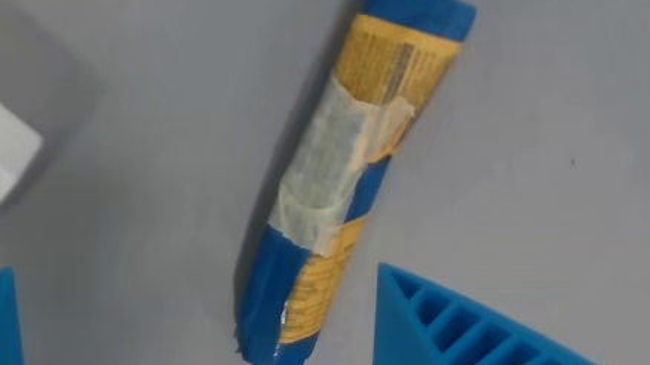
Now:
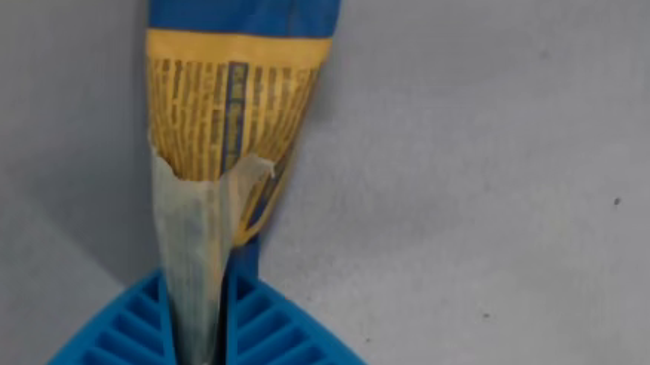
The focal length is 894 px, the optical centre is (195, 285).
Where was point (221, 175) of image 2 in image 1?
[382, 104]
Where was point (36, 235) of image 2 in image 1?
[238, 133]
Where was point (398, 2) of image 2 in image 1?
[486, 23]
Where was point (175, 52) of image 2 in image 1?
[373, 30]
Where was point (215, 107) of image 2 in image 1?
[390, 66]
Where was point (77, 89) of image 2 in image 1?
[288, 46]
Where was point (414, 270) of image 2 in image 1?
[464, 190]
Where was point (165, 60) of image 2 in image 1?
[365, 33]
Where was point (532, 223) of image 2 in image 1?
[539, 170]
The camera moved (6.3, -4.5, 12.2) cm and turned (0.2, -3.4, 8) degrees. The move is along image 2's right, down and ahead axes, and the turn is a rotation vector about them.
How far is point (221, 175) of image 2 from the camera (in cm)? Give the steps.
Match in image 1: (382, 104)
Lens distortion: small
With the camera's turn undone = (382, 104) rotated by (-0.2, 3.4, -8) degrees = (410, 77)
Shift in x = 410 − 221 = 189 px
Pixels from centre = 410 − 195 = 215 px
Depth = (focal length × move right − pixels from centre × move ahead) ÷ shift = (894 × 6.3 − 215 × 12.2) ÷ 189 = (5632.2 − 2623) ÷ 189 = 3009.2 ÷ 189 = 15.9 cm
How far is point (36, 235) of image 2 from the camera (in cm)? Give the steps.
Match in image 1: (238, 133)
Lens distortion: small
With the camera's turn undone = (238, 133) rotated by (-0.2, 3.4, -8) degrees = (270, 127)
Shift in x = 270 − 36 = 234 px
Pixels from centre = 270 − 195 = 75 px
Depth = (focal length × move right − pixels from centre × move ahead) ÷ shift = (894 × 6.3 − 75 × 12.2) ÷ 234 = (5632.2 − 915) ÷ 234 = 4717.2 ÷ 234 = 20.2 cm
